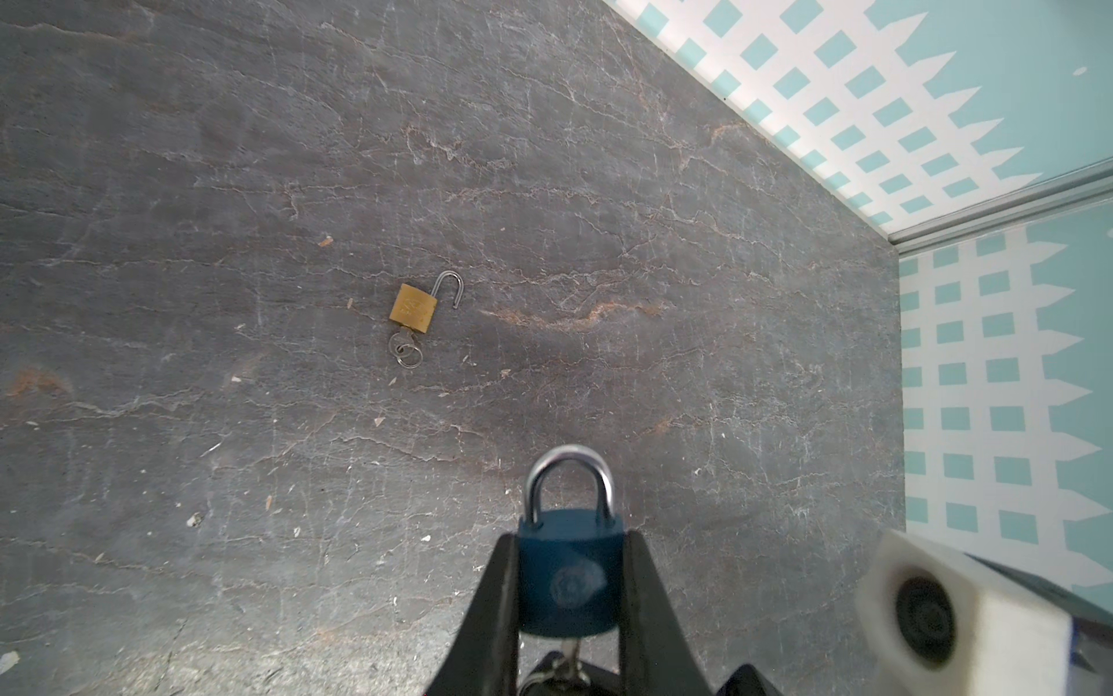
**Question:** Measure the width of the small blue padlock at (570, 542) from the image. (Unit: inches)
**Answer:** 0.9 inches

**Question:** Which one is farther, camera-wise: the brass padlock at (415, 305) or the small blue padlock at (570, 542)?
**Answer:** The brass padlock

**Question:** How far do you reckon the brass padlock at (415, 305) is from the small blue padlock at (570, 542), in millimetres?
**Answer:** 210 millimetres

